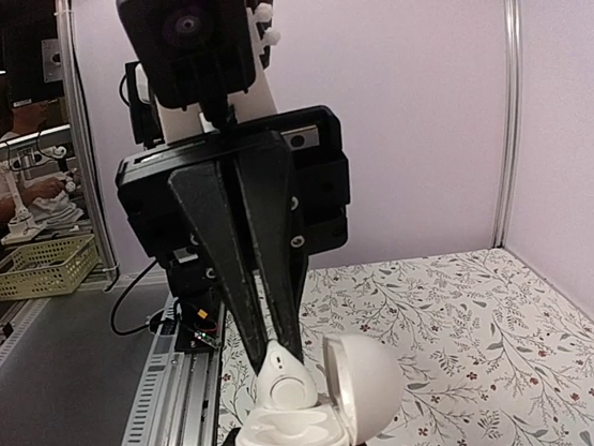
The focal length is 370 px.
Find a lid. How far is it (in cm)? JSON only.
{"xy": [365, 381], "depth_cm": 7.8}
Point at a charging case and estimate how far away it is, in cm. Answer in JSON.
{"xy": [293, 442], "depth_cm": 6.3}
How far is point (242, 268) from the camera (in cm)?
11.4
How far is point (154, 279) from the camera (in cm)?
82.9
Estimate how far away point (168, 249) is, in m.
0.170
